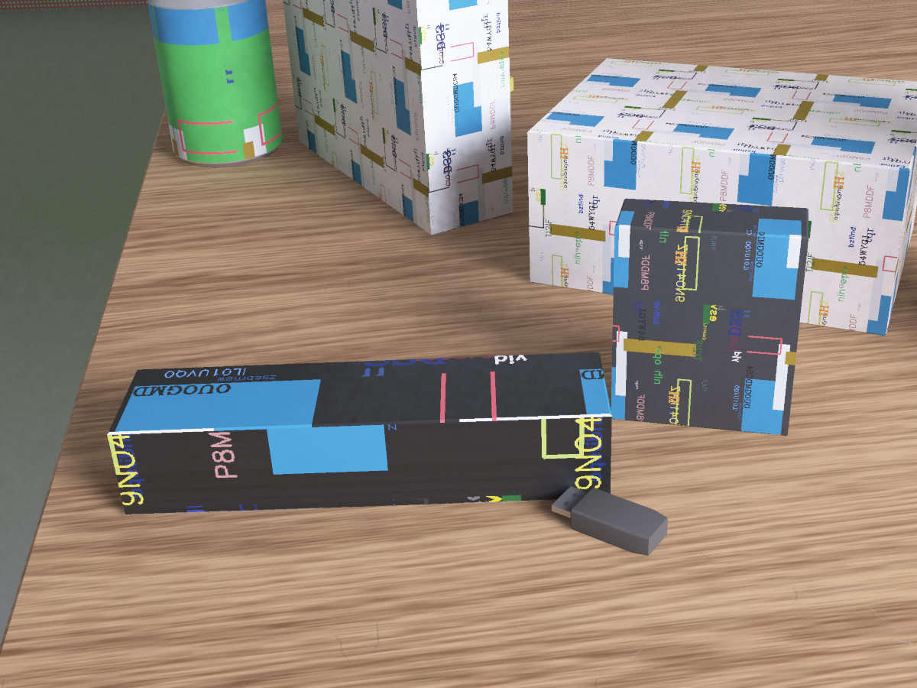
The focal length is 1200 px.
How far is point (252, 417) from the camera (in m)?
0.454
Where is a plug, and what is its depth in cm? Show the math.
Position in the image: (613, 519)
Endpoints: (557, 499), (662, 538)
Apparent size = √((662 − 557)² + (538 − 499)²) = 112 px
Actual size ≈ 4.2 cm
Distance from the camera = focal length × actual size ÷ apparent size = 1200 × 4.2 ÷ 112 = 45.0 cm
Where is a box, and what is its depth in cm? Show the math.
Position in the image: (707, 313)
Endpoints: (701, 427), (713, 203)
Apparent size = √((713 − 701)² + (427 − 203)²) = 224 px
Actual size ≈ 9.4 cm
Distance from the camera = focal length × actual size ÷ apparent size = 1200 × 9.4 ÷ 224 = 50.4 cm
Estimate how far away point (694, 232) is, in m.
0.461
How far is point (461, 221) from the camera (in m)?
0.691
